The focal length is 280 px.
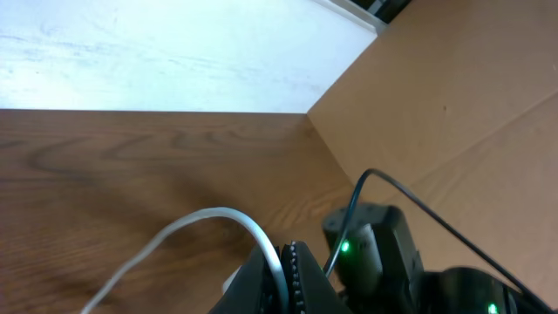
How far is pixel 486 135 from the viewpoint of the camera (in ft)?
2.30

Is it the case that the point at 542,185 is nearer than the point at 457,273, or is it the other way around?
the point at 457,273

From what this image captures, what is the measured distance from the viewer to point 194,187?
57.9 cm

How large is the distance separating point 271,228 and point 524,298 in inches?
18.17

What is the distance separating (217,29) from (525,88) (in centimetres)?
69.4

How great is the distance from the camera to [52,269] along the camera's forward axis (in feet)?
1.21

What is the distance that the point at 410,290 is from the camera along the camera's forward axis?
22.3 centimetres

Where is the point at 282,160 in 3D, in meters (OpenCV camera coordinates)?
(0.005, 0.010, 0.807)

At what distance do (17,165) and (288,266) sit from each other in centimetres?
51.4

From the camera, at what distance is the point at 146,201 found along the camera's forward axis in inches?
19.73

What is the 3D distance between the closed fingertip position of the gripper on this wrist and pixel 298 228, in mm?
610

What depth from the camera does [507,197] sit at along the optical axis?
2.253ft

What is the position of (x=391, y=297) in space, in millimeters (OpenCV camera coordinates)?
(89, 114, 229)

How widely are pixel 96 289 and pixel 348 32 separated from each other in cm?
78.0

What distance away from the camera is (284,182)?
29.70 inches

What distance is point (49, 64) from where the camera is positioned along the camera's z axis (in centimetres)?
42.7

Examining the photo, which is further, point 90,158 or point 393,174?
point 393,174

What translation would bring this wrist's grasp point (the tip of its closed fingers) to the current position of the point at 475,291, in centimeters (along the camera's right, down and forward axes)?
(15.5, 7.3, 12.7)

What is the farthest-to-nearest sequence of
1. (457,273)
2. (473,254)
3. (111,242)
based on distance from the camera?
(473,254) > (111,242) > (457,273)

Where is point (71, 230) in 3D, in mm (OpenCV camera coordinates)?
(-304, 107, 408)

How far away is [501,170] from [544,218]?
0.13 m

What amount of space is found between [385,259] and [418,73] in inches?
27.75

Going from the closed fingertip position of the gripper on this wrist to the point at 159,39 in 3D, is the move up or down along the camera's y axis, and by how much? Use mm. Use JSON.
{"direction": "up", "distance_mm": 238}

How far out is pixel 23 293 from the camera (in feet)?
1.12

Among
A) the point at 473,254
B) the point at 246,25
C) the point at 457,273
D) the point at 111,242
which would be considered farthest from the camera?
the point at 473,254

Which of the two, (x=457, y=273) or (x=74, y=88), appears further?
(x=74, y=88)

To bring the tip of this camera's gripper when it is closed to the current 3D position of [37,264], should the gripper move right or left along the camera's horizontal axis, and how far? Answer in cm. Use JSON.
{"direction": "left", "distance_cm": 31.6}
